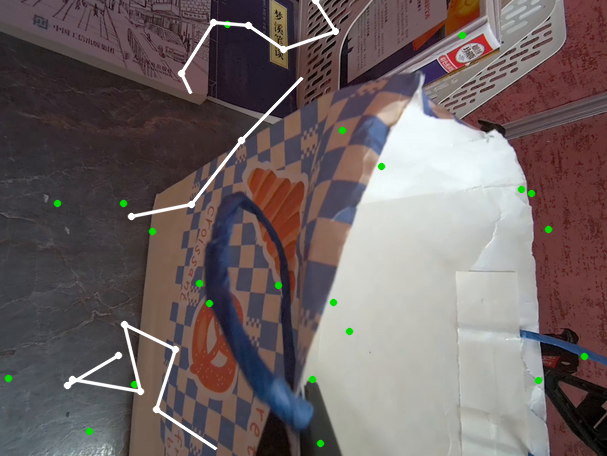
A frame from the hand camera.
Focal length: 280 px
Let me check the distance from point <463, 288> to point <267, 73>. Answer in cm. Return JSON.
{"estimate_cm": 34.6}
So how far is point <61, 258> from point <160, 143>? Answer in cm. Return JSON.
{"estimate_cm": 13.6}
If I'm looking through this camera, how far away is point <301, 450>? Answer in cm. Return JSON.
{"estimate_cm": 6.9}
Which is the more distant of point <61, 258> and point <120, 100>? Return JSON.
{"estimate": "point <120, 100>"}
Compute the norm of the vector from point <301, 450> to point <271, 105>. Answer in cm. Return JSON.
{"estimate_cm": 38.8}
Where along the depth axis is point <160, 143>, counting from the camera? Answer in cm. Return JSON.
{"estimate_cm": 30.2}
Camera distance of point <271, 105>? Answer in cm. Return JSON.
{"estimate_cm": 39.4}
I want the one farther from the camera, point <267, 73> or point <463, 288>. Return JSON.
{"estimate": "point <267, 73>"}
